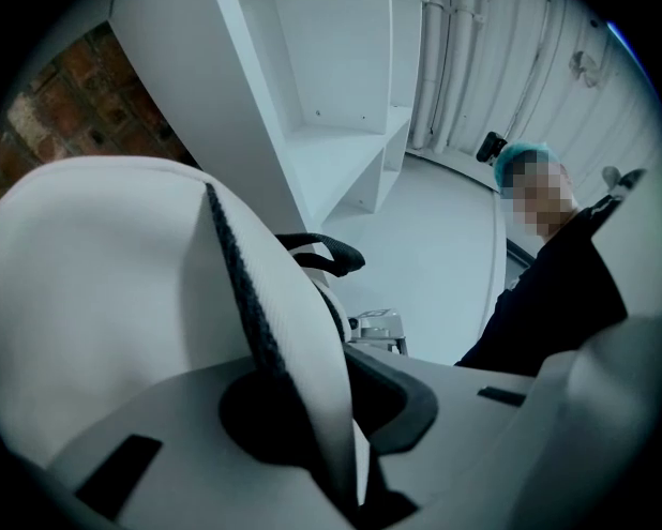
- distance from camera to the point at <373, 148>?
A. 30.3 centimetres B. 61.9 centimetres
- A
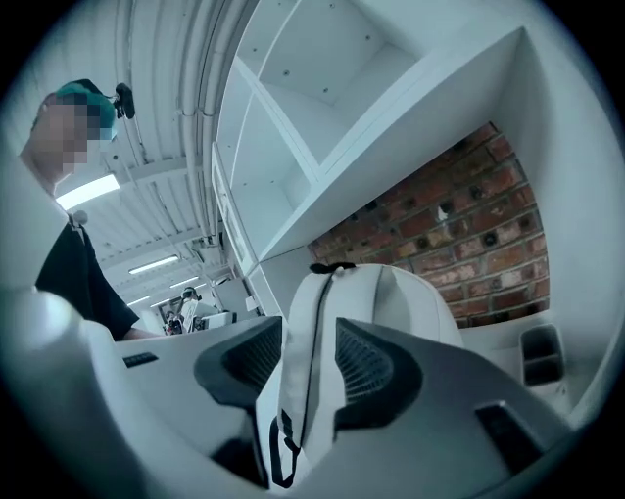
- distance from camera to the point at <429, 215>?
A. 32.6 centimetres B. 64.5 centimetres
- A
